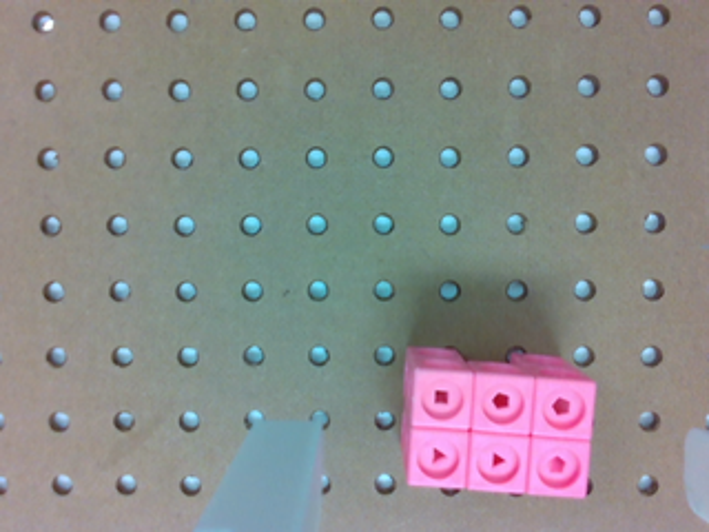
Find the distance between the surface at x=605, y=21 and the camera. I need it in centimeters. 25.1 cm.
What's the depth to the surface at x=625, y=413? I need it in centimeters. 26.1 cm.
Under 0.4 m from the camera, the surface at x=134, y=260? Yes.
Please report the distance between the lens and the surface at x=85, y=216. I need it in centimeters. 25.9 cm.
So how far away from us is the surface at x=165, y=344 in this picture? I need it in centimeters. 26.2 cm.
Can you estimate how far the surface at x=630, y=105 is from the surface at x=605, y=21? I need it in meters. 0.032 m.
